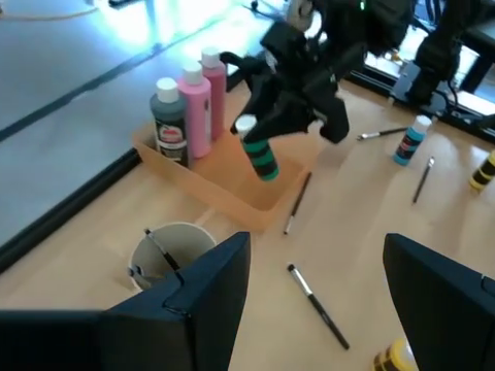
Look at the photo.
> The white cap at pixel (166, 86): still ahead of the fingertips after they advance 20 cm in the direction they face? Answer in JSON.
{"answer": true}
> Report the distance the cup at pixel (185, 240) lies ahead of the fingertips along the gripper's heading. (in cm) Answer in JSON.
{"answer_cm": 22.8}
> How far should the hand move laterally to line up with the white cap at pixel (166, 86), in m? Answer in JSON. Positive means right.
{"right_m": -0.166}
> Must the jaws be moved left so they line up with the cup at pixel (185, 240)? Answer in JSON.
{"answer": true}
